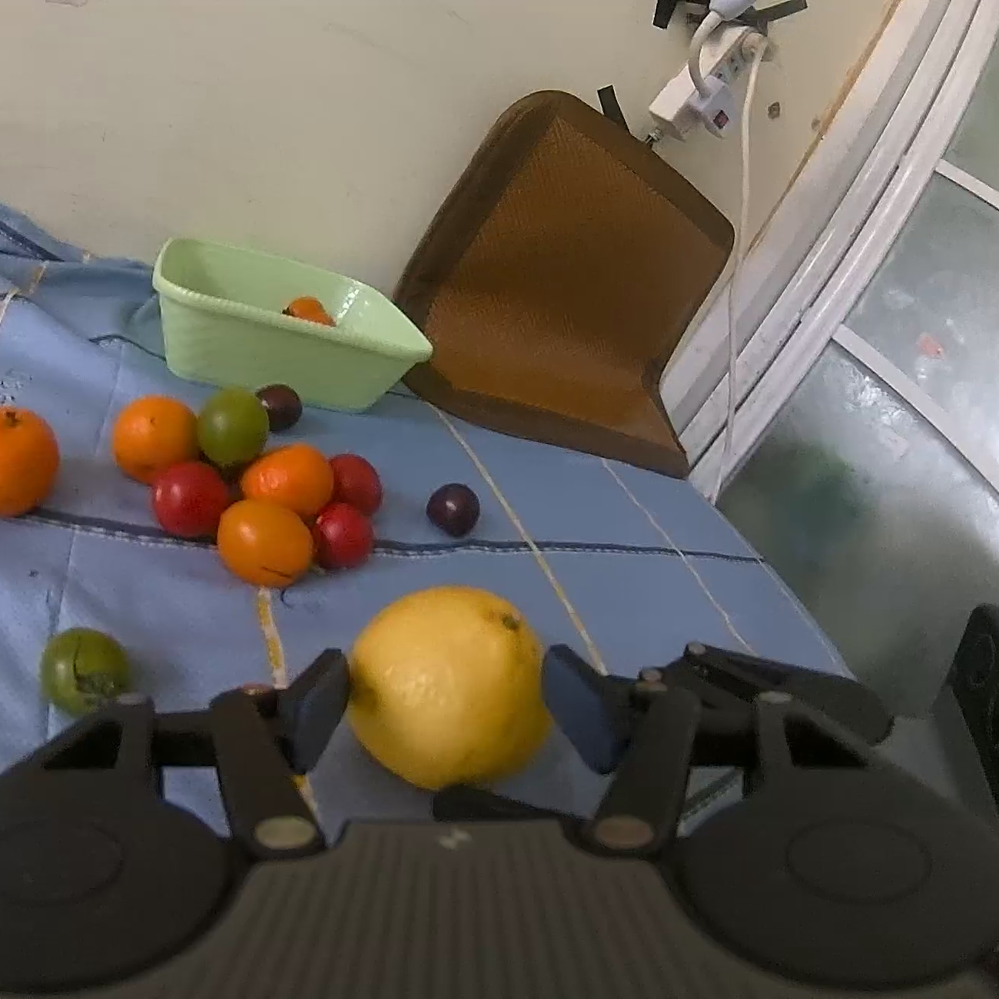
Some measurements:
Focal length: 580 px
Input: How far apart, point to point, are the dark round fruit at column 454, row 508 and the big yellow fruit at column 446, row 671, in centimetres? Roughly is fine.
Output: 15 centimetres
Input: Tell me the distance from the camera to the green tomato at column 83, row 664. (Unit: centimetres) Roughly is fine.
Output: 12 centimetres
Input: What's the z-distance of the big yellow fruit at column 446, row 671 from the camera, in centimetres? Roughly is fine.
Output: 14 centimetres
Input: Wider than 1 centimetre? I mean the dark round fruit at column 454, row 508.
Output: yes
